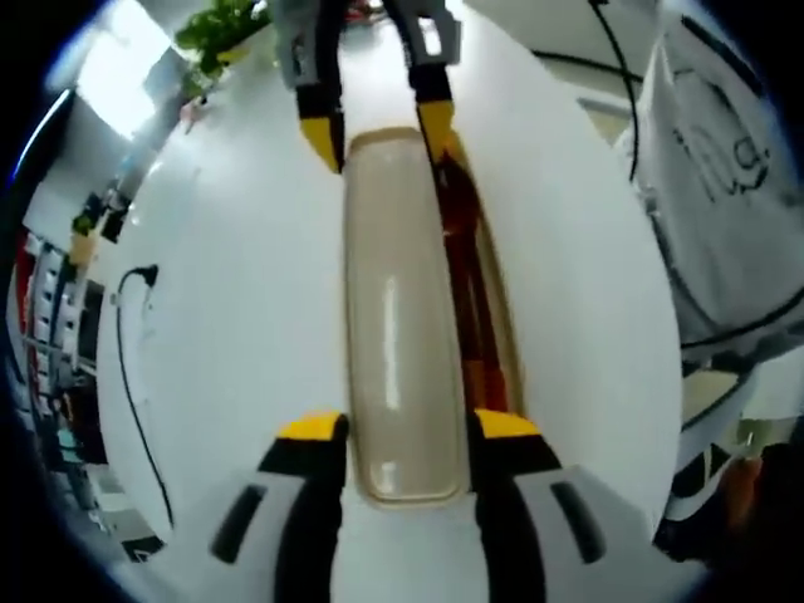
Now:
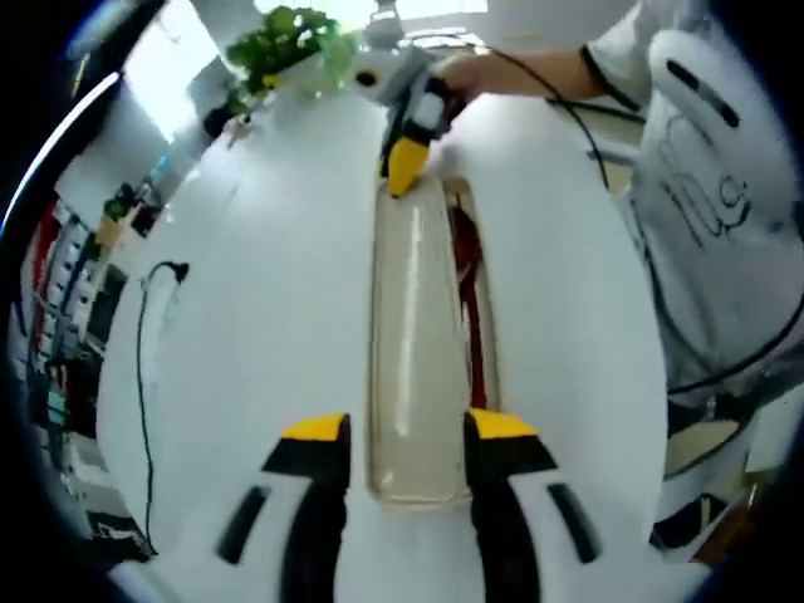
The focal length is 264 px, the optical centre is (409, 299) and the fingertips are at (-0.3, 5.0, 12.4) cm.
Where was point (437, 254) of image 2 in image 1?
[423, 217]
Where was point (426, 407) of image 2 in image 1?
[417, 395]
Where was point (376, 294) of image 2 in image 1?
[353, 274]
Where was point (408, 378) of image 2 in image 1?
[395, 363]
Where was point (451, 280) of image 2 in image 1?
[438, 248]
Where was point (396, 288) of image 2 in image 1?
[376, 264]
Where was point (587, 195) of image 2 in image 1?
[584, 143]
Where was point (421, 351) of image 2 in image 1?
[407, 332]
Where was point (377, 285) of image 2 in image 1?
[350, 264]
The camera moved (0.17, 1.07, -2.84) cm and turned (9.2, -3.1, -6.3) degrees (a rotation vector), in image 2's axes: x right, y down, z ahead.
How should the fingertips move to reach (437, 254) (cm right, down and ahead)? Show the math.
Match in image 1: (423, 217)
Lens distortion: too large to triangulate
Estimated depth ~ 18.3 cm
Right of the camera = (x - centre x) * depth / focal length = (437 - 409) * 18.3 / 264 = 1.9 cm
Down from the camera = (y - centre y) * depth / focal length = (254 - 299) * 18.3 / 264 = -3.1 cm
Offset = (right, down, depth) - fingertips = (1.9, -3.1, 18.3) - (-0.3, 5.0, 12.4) = (2.2, -8.1, 5.9) cm
If I closed now, would that point be between the fingertips? no
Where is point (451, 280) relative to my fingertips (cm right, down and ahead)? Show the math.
Match in image 1: (438, 248)
Lens distortion: too large to triangulate
Estimated depth ~ 17.0 cm
Right of the camera = (x - centre x) * depth / focal length = (451 - 409) * 17.0 / 264 = 2.7 cm
Down from the camera = (y - centre y) * depth / focal length = (280 - 299) * 17.0 / 264 = -1.2 cm
Offset = (right, down, depth) - fingertips = (2.7, -1.2, 17.0) - (-0.3, 5.0, 12.4) = (3.0, -6.2, 4.6) cm
If I closed now, would that point be between the fingertips? no
